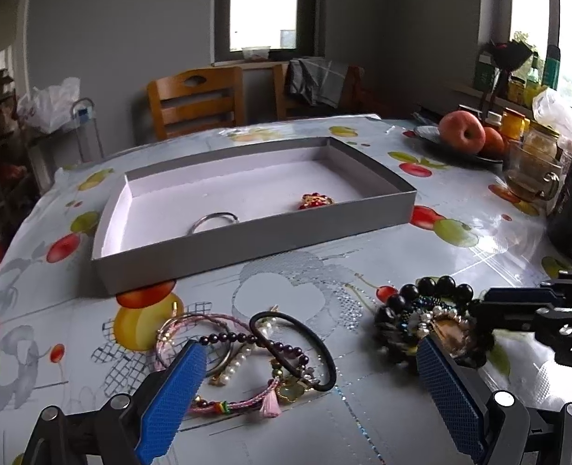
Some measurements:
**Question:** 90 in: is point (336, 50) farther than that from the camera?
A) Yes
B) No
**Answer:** B)

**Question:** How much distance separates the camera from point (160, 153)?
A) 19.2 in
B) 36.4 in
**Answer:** A)

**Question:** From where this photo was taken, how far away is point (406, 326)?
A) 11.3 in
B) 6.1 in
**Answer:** B)

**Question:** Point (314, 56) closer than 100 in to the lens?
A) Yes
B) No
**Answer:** A)

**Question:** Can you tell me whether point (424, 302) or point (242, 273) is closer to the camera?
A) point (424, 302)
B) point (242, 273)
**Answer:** A)

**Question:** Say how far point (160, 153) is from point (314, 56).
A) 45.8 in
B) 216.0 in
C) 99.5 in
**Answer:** A)

